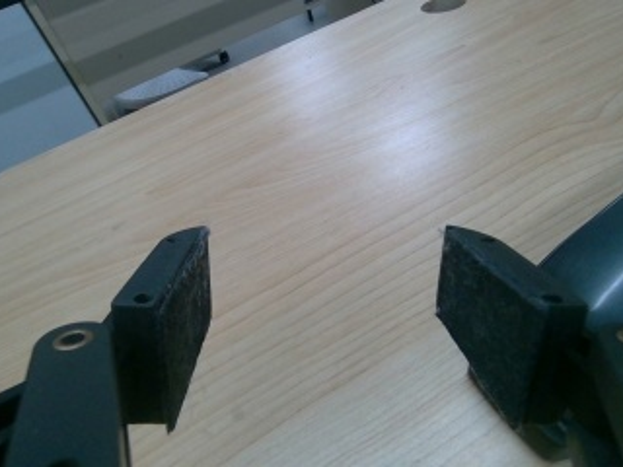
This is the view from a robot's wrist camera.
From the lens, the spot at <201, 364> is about 9 inches away.
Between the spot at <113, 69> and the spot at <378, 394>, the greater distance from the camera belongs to the spot at <113, 69>.
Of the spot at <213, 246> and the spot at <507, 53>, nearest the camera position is the spot at <213, 246>.
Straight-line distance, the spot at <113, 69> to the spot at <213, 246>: 50 inches.
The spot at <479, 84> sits 14 inches from the camera.
